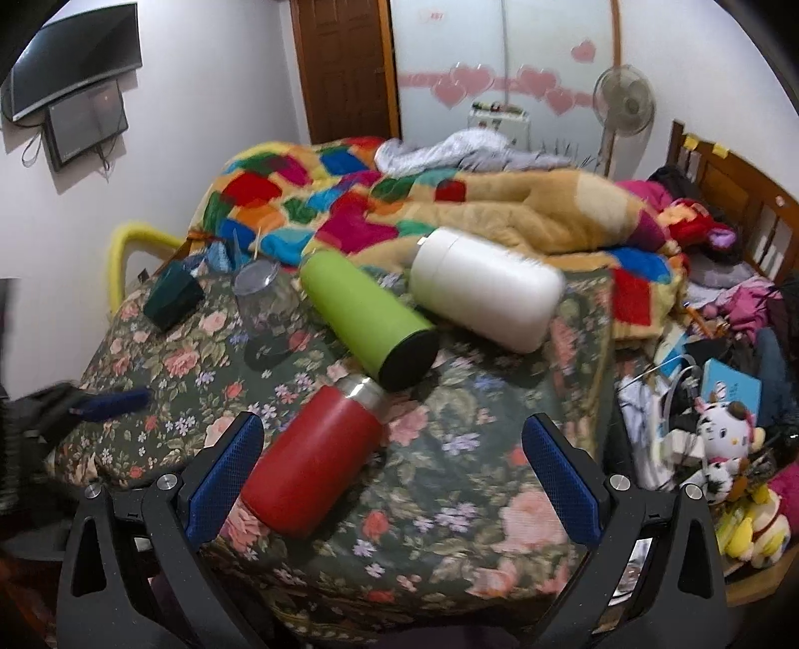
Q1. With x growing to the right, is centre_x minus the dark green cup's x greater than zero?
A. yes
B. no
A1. A

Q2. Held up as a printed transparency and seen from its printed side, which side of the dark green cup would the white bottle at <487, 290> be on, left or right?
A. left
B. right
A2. B

